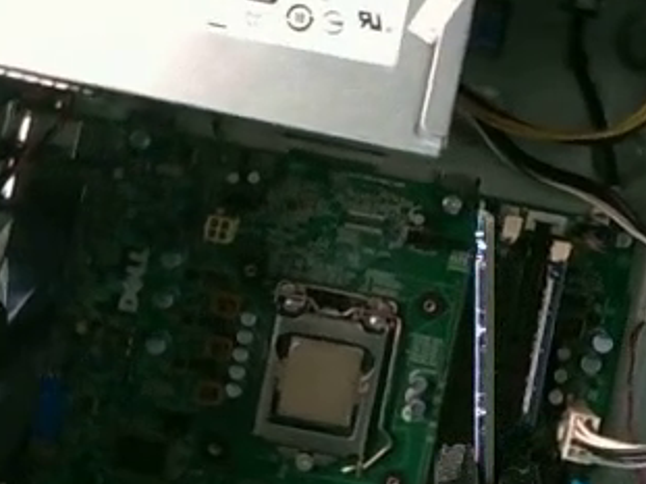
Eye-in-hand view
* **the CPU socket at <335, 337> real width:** 49 millimeters
